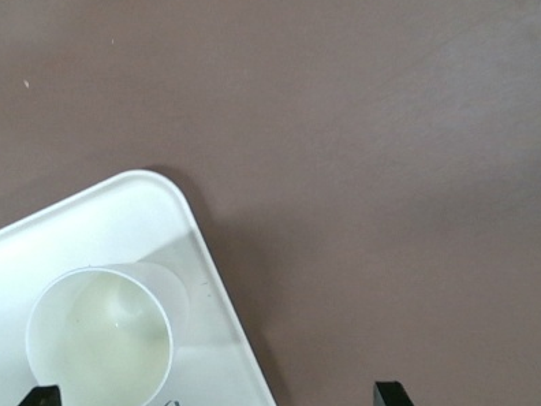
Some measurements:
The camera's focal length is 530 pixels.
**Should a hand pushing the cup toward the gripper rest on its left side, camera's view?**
yes

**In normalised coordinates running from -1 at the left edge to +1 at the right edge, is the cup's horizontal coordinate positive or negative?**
negative

